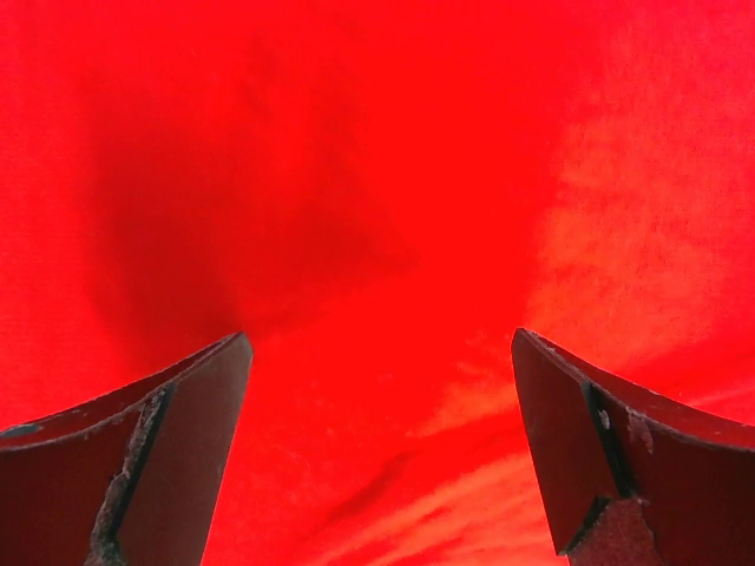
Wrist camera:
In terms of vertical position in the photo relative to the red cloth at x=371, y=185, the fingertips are further down.
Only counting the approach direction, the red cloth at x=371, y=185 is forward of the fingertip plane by 4.3 cm.
